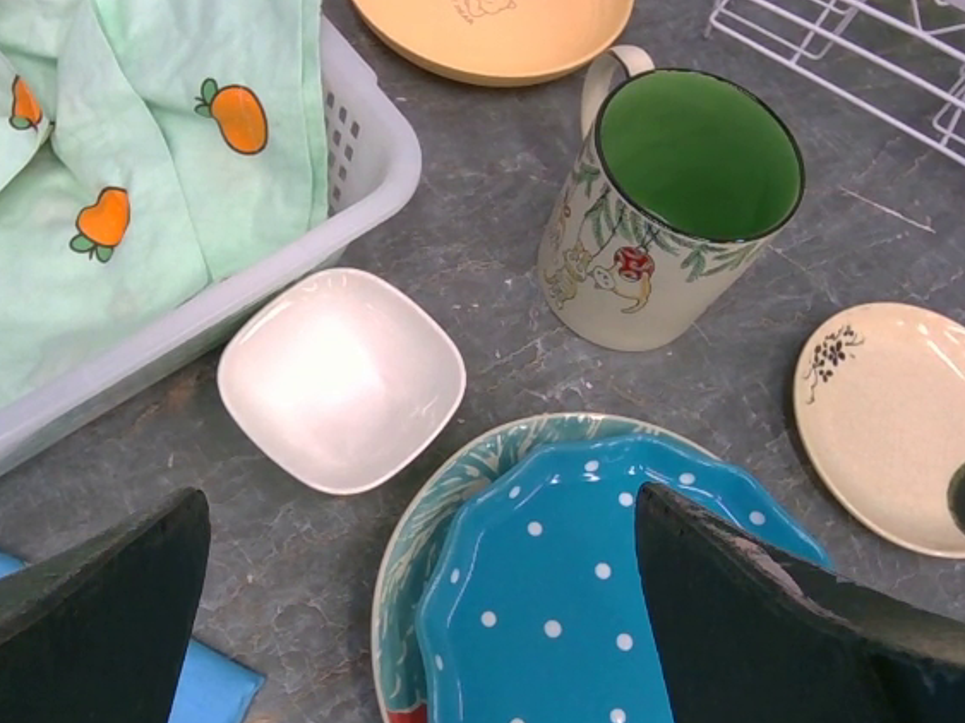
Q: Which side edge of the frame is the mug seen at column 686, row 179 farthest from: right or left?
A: left
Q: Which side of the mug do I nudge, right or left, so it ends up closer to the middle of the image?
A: right
